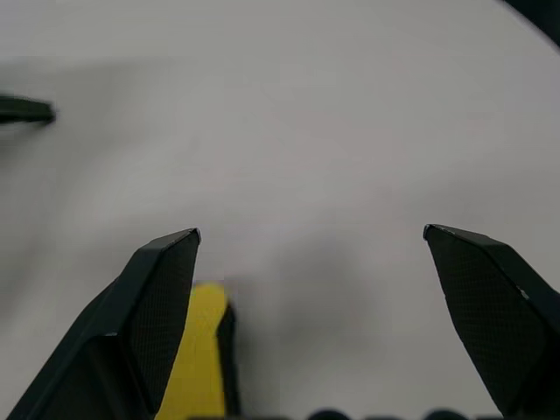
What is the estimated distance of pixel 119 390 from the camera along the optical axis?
0.062 metres

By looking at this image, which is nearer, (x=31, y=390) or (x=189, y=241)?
(x=31, y=390)

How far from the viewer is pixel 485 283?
7.4cm

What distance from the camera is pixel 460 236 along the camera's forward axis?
0.277ft

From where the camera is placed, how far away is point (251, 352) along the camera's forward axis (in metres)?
0.138

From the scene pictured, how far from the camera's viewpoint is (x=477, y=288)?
7.7 centimetres

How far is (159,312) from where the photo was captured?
0.236 ft

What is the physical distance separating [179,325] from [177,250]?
19mm

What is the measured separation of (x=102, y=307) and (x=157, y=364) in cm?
1.8

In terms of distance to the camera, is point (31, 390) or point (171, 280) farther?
point (171, 280)

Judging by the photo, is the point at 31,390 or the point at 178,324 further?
the point at 178,324

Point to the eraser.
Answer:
(197, 350)

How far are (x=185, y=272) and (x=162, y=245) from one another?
14 mm

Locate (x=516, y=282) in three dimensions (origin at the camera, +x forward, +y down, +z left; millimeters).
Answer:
(66, 14, -47)

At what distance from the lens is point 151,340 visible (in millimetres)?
68

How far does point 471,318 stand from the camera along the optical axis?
8.0 cm

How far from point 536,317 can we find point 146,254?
0.250ft

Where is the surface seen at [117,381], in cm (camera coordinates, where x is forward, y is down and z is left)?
(6.2, 3.1, 2.9)
